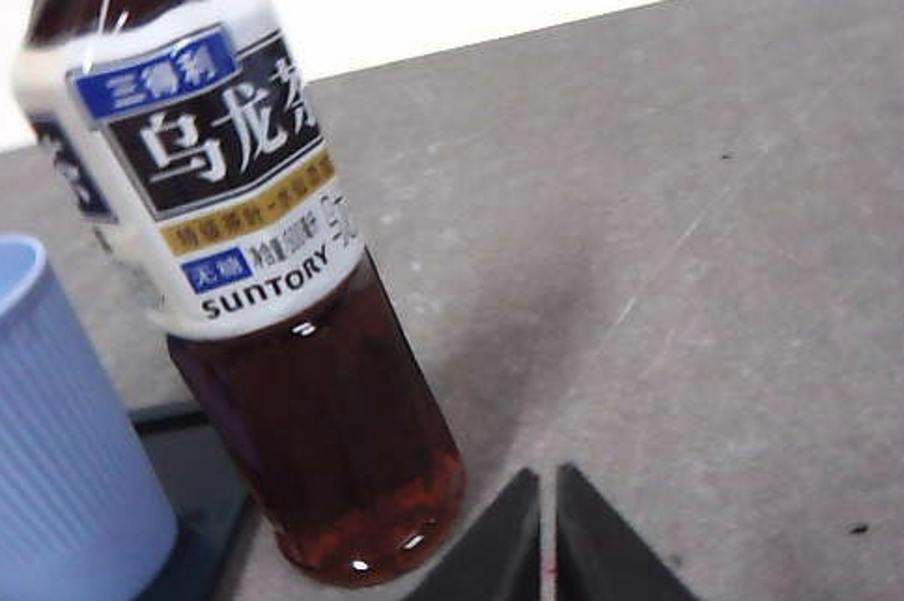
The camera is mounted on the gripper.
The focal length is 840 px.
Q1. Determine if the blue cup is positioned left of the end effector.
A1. yep

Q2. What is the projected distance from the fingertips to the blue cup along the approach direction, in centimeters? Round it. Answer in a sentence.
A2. For the fingertips to be even with the blue cup, the arm must advance 10 centimetres.

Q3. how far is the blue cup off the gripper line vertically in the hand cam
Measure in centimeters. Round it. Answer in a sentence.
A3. From the hand camera's perspective, the blue cup is offset from the gripper centerline by 8 centimetres down.

